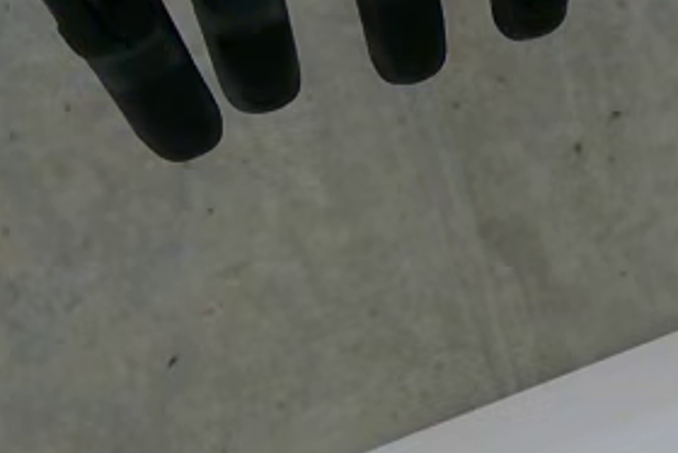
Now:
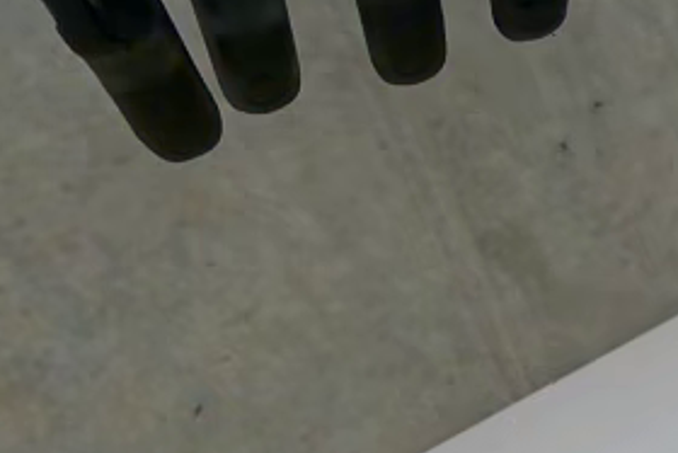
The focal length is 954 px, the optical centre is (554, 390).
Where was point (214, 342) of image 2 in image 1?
[199, 292]
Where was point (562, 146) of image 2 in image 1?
[577, 148]
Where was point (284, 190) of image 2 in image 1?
[294, 146]
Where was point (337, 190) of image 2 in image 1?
[348, 155]
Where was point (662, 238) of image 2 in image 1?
[663, 254]
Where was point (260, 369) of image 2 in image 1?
[243, 327]
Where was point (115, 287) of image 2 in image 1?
[104, 218]
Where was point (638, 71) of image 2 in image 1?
[657, 86]
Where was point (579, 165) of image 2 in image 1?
[591, 170]
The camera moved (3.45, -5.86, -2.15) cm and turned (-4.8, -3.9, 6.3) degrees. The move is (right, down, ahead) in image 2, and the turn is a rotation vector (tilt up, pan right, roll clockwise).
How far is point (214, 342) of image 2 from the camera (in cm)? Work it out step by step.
Same point in image 1: (199, 292)
Lens distortion: small
Corrected for the turn = (199, 292) rotated by (4.8, 3.9, -6.3) degrees = (255, 249)
Disparity in y = 249 − 342 = -93 px
Pixels from centre = 249 − 390 = -141 px
Depth = (focal length × move down − pixels from centre × move ahead) / disparity = (954 × (-5.86) − (-141) × (-2.15)) / (-93) = (-5590.44 − 303.15) / (-93) = -5893.59 / (-93) = 63.4 cm
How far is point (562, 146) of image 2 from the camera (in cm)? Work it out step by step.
Same point in image 1: (577, 148)
Lens distortion: small
Corrected for the turn = (577, 148) rotated by (4.8, 3.9, -6.3) degrees = (612, 55)
Disparity in y = 55 − 146 = -91 px
Pixels from centre = 55 − 390 = -335 px
Depth = (focal length × move down − pixels from centre × move ahead) / disparity = (954 × (-5.86) − (-335) × (-2.15)) / (-91) = (-5590.44 − 720.25) / (-91) = -6310.69 / (-91) = 69.3 cm
